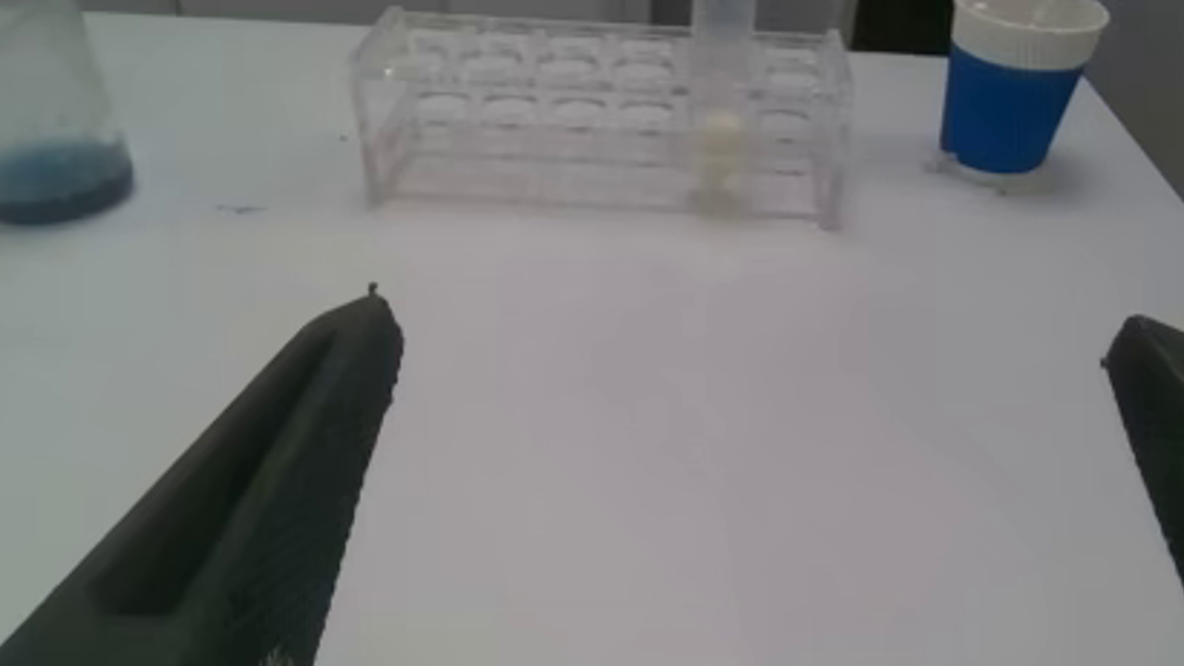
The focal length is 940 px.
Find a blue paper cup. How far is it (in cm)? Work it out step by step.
Pixel: (992, 67)
Opposite edges: (950, 72), (1076, 84)
Size in the image = sqrt((1076 - 950)^2 + (84 - 72)^2) = 127 px
Physical size ≈ 6.4 cm
Distance = focal length * physical size / size in the image = 940 * 6.4 / 127 = 47.4 cm
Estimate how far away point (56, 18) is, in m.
0.40
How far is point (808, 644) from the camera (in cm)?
28.5
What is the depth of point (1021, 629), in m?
0.29
